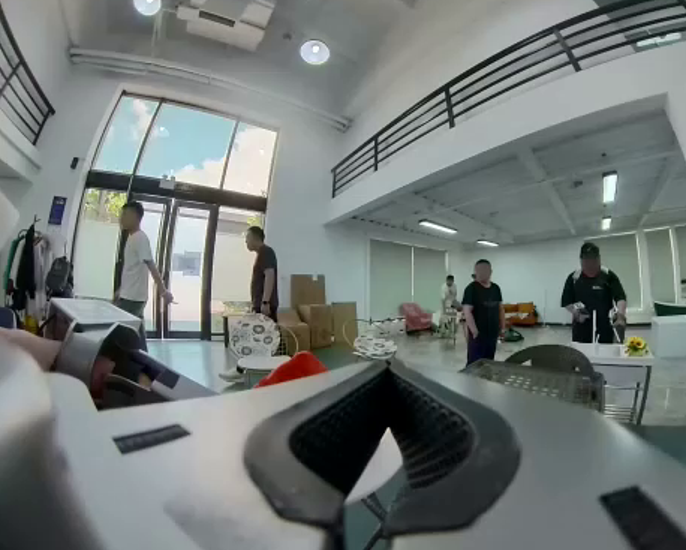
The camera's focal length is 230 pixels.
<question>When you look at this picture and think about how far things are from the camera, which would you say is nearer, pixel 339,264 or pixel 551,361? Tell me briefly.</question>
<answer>That's pixel 551,361.</answer>
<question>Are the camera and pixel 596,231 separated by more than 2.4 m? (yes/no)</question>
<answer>Yes</answer>
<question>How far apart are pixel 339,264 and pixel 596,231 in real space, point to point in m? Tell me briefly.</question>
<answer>Just about 6.74 m.</answer>
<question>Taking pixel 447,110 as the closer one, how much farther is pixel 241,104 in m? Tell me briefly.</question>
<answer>1.66 m, approximately.</answer>
